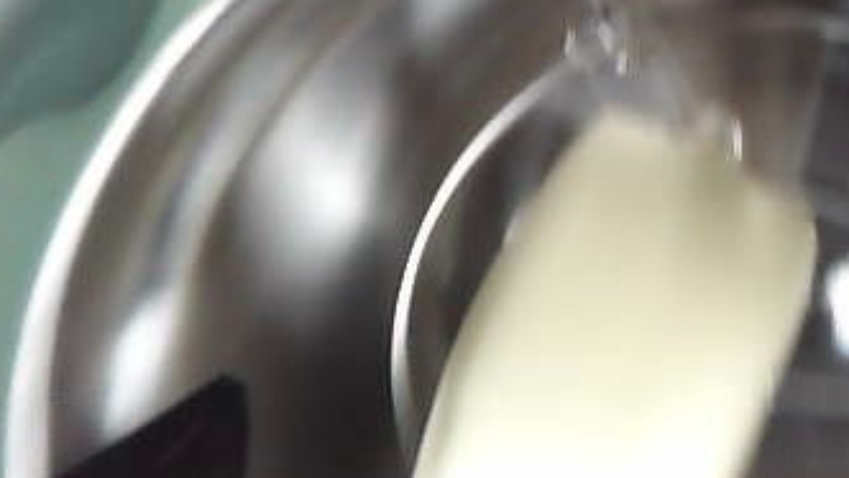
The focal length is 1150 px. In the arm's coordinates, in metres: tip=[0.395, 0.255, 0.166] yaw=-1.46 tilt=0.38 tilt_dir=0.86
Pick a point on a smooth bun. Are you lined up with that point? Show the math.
Smooth bun: pixel (617, 374)
Going straight down, the gripper lands at: (569, 414)
Gap right in the image ≈ 0.006 m
Gap up in the image ≈ 0.005 m
Image right, in the arm's axes = (cos(yaw), sin(yaw)) = (cos(-1.46), sin(-1.46)) = (0.111, -0.994)
Image up, in the arm's axes = (-sin(yaw), cos(yaw)) = (0.994, 0.111)
Move = gap right × image right + gap up × image up = 0.006 × (0.111, -0.994) + 0.005 × (0.994, 0.111) = (0.006, -0.005) m
New position = tip + move = (0.395, 0.255) + (0.006, -0.005) = (0.401, 0.250) m
Length of the move = √(0.006² + (-0.005)²) = 0.008 m
Lined up (within 0.02 m)? 0.008 < 0.02, so yes
